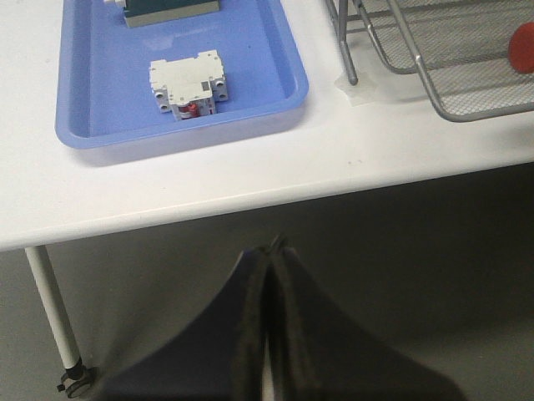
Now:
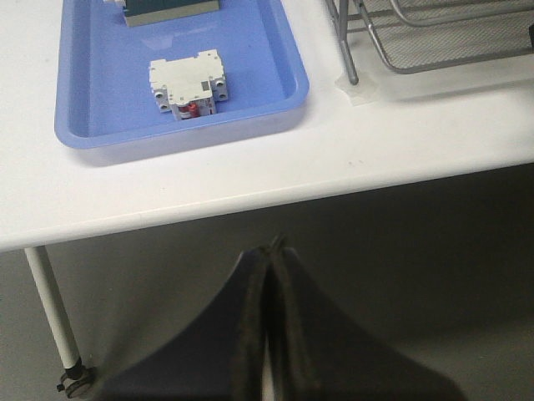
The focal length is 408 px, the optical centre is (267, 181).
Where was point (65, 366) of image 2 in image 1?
[65, 366]
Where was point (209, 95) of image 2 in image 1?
[209, 95]
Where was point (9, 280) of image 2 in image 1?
[9, 280]
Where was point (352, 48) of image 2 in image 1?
[352, 49]
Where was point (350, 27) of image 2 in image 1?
[349, 28]
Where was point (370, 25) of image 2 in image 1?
[370, 26]
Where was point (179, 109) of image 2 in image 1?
[179, 109]
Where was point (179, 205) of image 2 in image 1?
[179, 205]
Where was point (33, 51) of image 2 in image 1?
[34, 51]
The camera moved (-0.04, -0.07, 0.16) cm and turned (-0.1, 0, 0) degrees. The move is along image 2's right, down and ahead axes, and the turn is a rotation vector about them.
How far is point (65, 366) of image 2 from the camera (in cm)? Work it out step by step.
Same point in image 1: (65, 366)
Lens distortion: small
Without the rotation = (65, 366) rotated by (0.1, 0, 0) degrees = (65, 365)
Parallax in y = 365 − 366 = -1 px, too small to triangulate
Depth ≈ 99.5 cm
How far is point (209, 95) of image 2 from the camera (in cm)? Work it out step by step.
Same point in image 1: (209, 95)
Lens distortion: small
Without the rotation = (209, 95) rotated by (0.1, 0, 0) degrees = (209, 94)
Parallax in y = 94 − 95 = -1 px, too small to triangulate
Depth ≈ 41.0 cm
